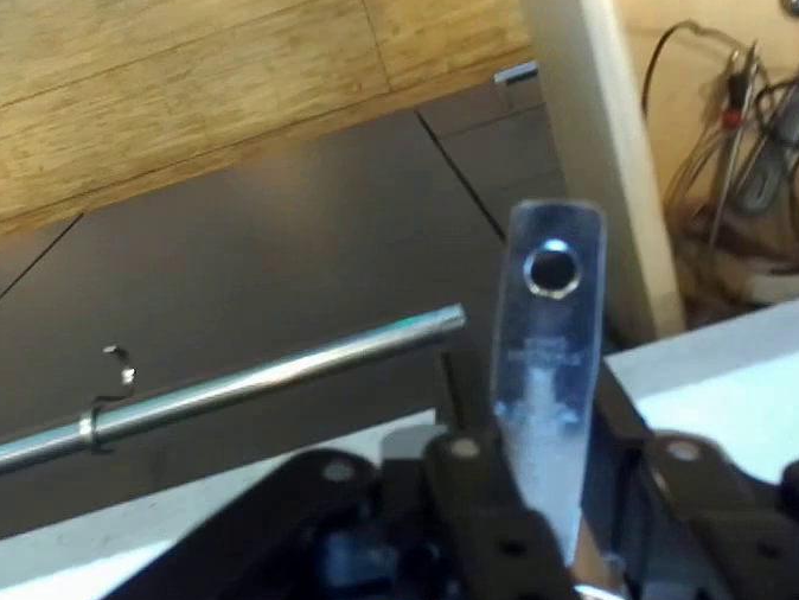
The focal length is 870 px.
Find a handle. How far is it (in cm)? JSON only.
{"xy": [550, 349], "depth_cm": 15.2}
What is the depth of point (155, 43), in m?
1.139
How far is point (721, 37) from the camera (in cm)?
39.3
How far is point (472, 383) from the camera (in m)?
0.154
